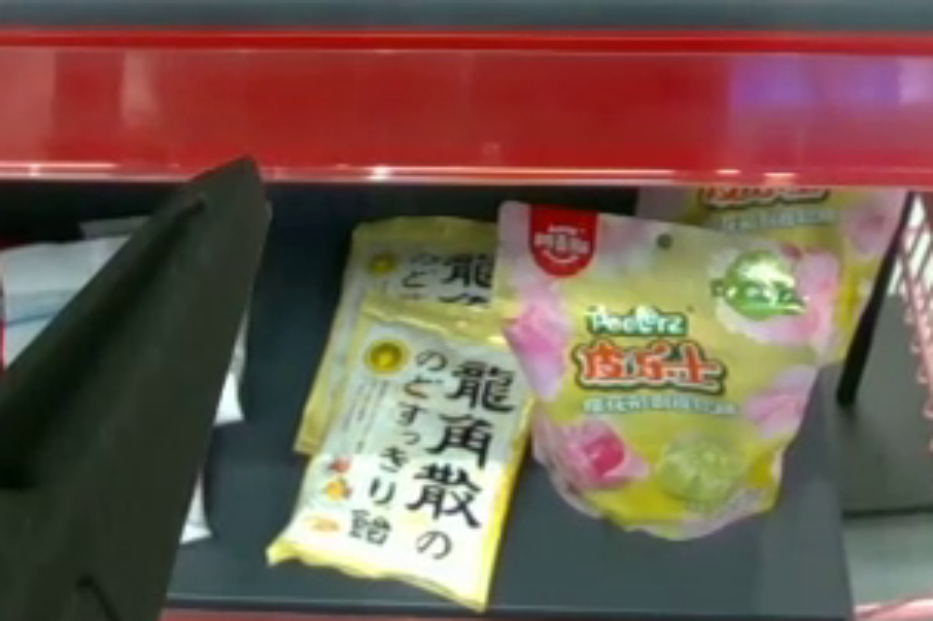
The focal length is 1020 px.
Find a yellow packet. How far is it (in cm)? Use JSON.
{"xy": [406, 486], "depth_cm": 59.2}
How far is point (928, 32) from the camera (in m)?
0.244
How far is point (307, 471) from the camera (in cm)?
62.5
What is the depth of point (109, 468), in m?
0.084
